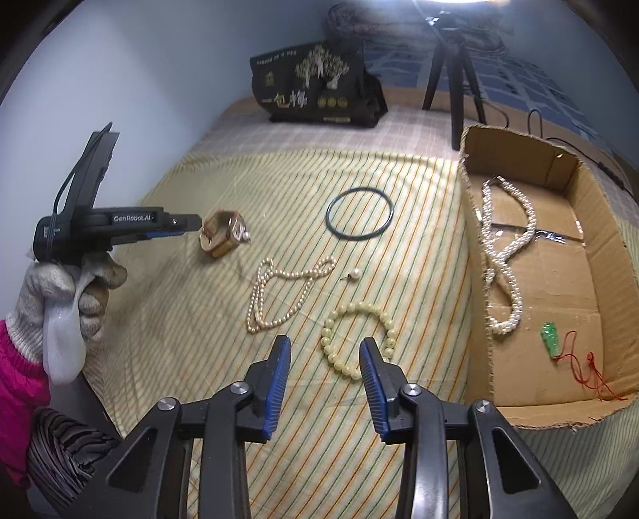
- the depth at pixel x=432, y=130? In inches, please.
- I'd say 11.3 in.
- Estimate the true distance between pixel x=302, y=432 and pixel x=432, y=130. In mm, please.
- 398 mm
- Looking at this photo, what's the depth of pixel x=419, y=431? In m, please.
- 0.056 m or so.
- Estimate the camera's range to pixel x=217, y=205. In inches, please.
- 12.4 in, roughly.
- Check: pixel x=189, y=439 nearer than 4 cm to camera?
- nope
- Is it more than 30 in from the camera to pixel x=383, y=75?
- nope
